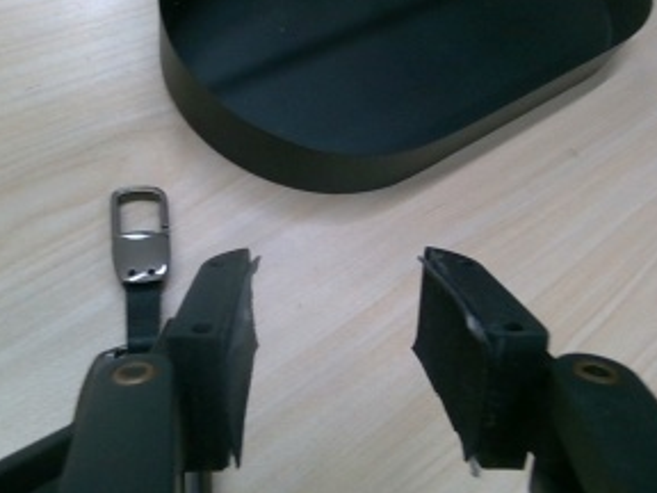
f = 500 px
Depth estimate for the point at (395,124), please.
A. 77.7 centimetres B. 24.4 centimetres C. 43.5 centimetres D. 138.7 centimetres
B
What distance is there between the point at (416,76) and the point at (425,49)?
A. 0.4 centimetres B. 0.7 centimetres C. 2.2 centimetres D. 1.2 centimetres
C
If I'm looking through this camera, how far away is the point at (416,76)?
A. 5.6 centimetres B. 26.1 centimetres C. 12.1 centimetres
B
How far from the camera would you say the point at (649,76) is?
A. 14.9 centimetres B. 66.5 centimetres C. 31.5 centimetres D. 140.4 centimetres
C
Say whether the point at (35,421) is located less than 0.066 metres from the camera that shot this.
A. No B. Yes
A
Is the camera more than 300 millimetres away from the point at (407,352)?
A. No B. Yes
A
